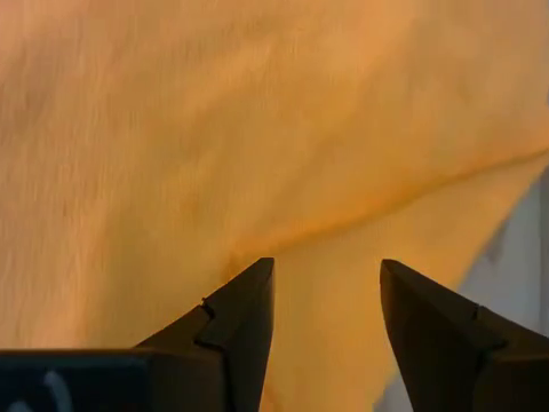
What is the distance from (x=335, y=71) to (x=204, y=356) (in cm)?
12.7

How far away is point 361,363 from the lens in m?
0.157

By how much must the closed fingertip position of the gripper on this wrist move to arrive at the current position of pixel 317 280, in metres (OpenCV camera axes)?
(0.001, 0.010, 0.039)

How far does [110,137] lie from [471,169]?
0.175 metres

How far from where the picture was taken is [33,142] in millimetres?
104

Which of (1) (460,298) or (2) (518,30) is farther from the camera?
(2) (518,30)

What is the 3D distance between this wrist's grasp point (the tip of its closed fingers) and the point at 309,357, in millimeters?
55

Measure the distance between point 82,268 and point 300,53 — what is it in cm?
10.6

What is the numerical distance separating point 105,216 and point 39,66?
0.044 meters

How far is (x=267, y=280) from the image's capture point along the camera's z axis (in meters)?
0.089

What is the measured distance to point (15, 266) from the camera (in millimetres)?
103

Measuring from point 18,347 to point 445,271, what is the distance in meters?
0.173

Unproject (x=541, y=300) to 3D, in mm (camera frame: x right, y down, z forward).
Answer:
(182, 64, 239)

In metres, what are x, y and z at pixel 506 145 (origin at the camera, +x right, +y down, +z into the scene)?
(0.137, -0.036, 0.211)

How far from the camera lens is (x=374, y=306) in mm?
162

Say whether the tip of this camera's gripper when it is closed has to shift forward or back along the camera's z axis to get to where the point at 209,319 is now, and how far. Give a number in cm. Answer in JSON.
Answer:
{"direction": "back", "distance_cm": 4.0}

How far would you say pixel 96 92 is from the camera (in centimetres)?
11.0

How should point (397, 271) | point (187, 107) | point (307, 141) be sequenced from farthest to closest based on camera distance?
point (307, 141), point (187, 107), point (397, 271)

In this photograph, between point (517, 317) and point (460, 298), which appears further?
point (517, 317)

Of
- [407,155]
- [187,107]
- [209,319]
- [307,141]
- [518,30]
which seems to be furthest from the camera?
[518,30]

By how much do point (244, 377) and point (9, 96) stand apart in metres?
0.094

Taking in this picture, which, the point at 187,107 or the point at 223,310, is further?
the point at 187,107

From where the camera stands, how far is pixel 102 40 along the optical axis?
0.110m

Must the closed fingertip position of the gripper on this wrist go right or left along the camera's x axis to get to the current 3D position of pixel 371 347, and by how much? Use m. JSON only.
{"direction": "right", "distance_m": 0.027}

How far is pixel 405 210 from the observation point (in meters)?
0.170

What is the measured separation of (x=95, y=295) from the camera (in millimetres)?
113

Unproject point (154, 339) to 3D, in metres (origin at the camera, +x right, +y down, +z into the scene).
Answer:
(-0.020, 0.022, 0.062)
